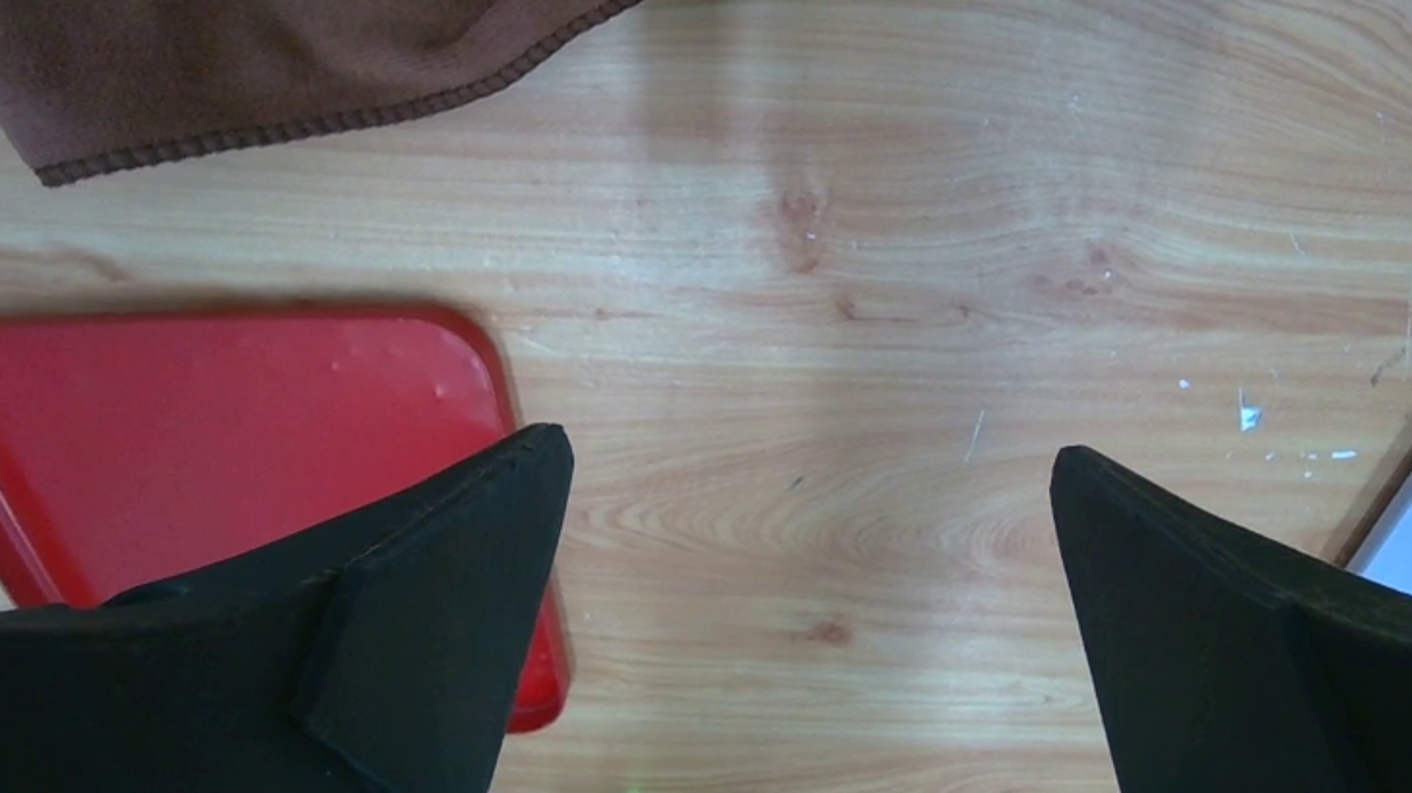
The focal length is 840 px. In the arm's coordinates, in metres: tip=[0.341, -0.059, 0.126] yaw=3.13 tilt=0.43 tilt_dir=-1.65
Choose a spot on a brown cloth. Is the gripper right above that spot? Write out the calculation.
Brown cloth: pixel (218, 12)
Where the gripper would land: (803, 247)
Offset right in the image ~ -0.148 m
Offset up in the image ~ 0.066 m
Image right, in the arm's axes = (cos(yaw), sin(yaw)) = (cos(3.13), sin(3.13)) = (-1.000, 0.012)
Image up, in the arm's axes = (-sin(yaw), cos(yaw)) = (-0.012, -1.000)
Move = offset right * image right + offset up * image up = -0.148 * (-1.000, 0.012) + 0.066 * (-0.012, -1.000) = (0.147, -0.068) m
Goal = tip + move = (0.341, -0.059) + (0.147, -0.068) = (0.488, -0.127) m
Length of the move = sqrt(0.147**2 + (-0.068)**2) = 0.162 m
Lined up (within 0.02 m)? 0.162 >= 0.02, so no
